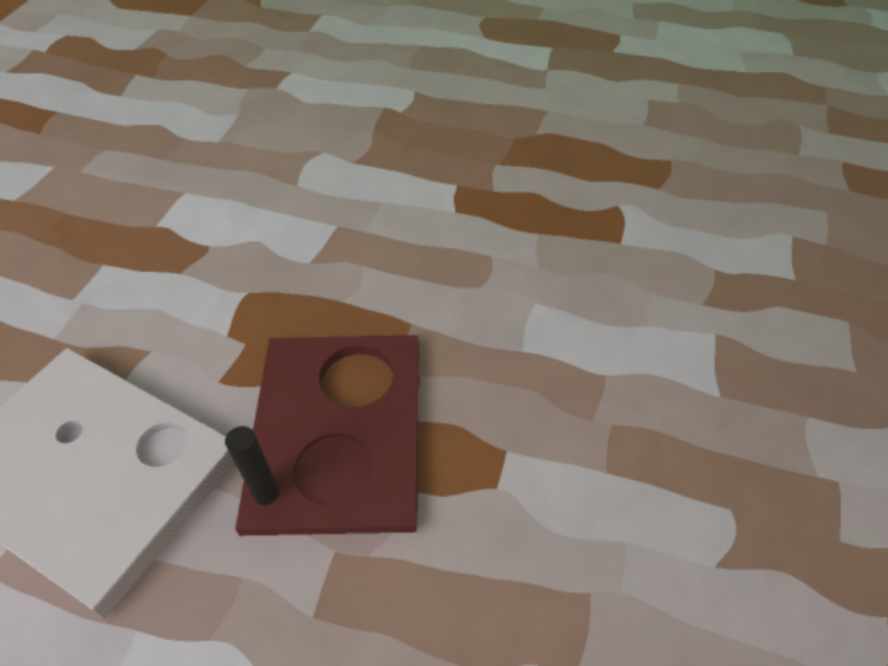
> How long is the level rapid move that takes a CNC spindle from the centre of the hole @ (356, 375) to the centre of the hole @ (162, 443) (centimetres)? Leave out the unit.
13.0
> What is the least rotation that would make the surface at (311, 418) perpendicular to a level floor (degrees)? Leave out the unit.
90
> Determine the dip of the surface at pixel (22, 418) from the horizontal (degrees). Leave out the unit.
0
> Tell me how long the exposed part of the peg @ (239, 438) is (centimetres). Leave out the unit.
6.6
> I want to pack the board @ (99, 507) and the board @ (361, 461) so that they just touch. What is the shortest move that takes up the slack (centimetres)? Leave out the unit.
0.7
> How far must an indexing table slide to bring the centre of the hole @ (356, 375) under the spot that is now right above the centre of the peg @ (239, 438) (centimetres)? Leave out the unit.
9.9
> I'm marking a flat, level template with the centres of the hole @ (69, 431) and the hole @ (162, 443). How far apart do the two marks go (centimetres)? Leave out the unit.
6.3
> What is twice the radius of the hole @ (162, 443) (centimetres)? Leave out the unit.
3.2
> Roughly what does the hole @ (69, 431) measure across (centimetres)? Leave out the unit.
1.7
